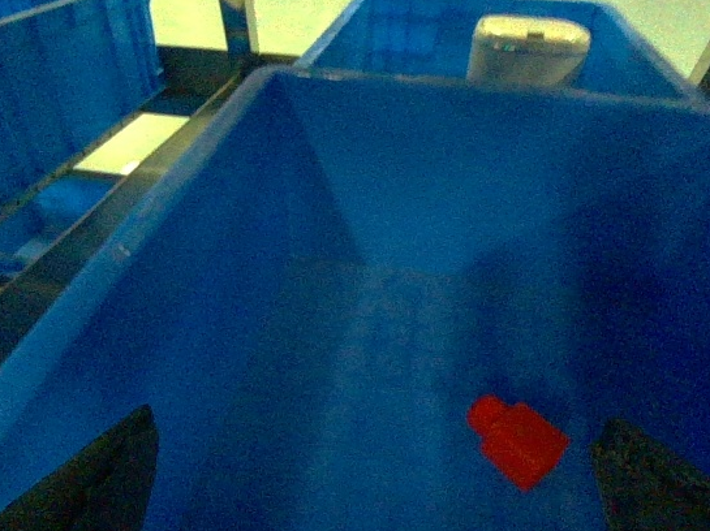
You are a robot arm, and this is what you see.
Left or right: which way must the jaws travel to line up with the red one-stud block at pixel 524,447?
right
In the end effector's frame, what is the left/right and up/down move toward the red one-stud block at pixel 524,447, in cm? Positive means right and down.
(10.6, 15.8)
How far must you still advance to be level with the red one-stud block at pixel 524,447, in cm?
15.1
